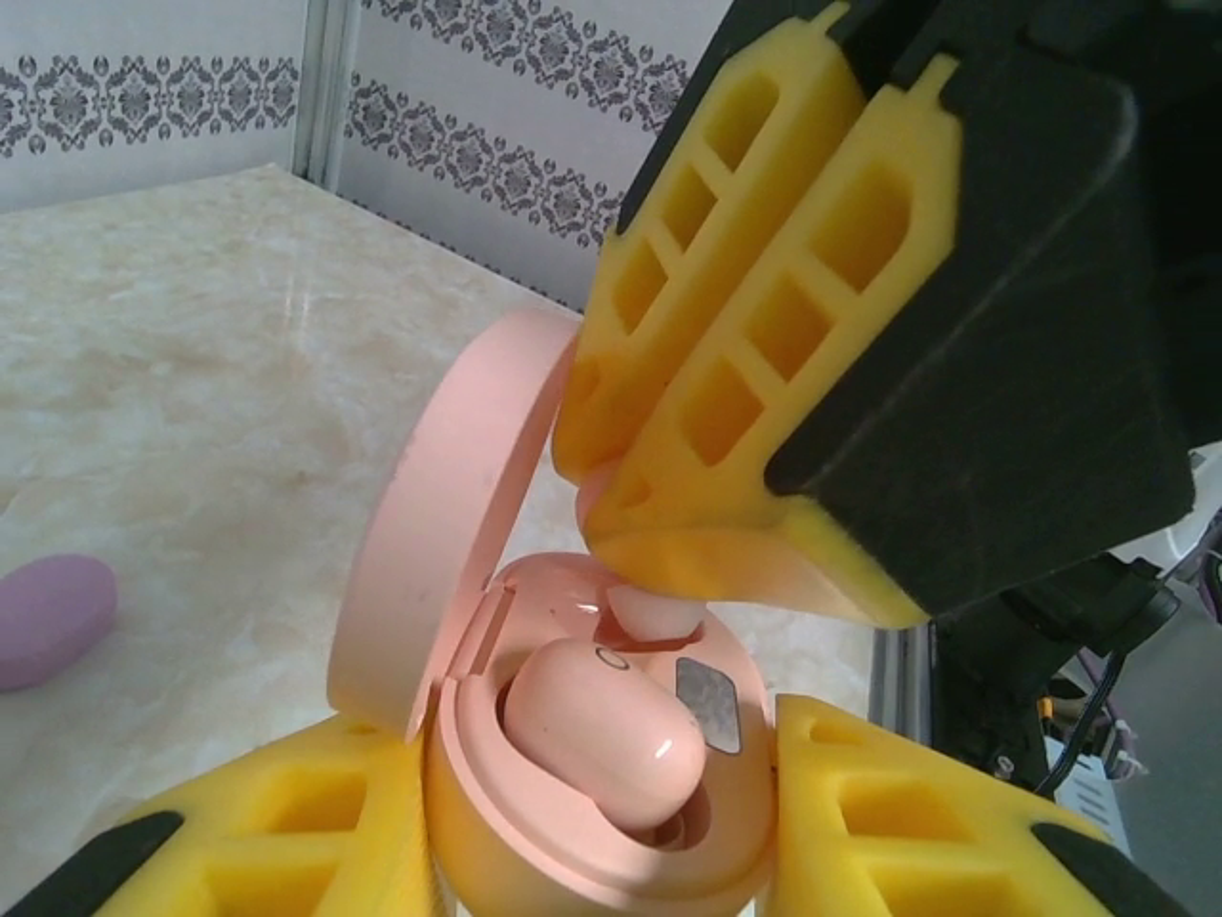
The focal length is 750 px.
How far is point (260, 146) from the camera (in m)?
0.785
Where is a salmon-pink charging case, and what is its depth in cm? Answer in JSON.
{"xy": [434, 635], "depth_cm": 6.6}
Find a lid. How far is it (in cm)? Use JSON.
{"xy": [443, 520], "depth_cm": 6.5}
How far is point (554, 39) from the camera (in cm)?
71.8
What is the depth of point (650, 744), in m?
0.071
